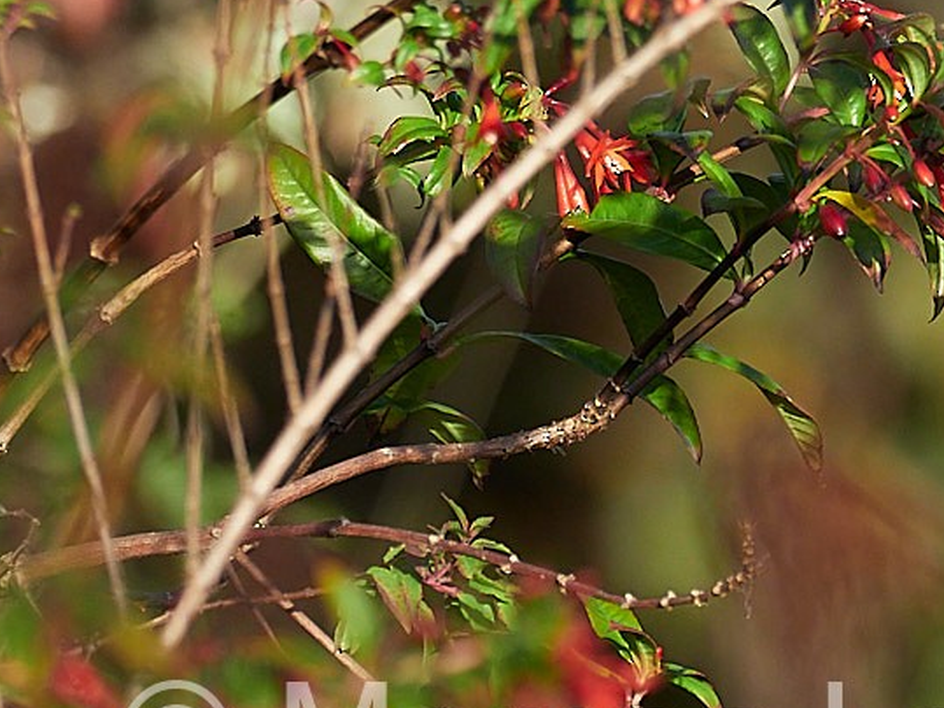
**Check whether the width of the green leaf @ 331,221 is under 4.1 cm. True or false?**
True.

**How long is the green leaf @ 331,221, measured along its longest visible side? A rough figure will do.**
My estimate is 7 cm.

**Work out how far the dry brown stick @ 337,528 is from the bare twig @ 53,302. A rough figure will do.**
roughly 10 cm

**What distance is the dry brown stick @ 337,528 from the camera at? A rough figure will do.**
Its depth is about 77 cm.

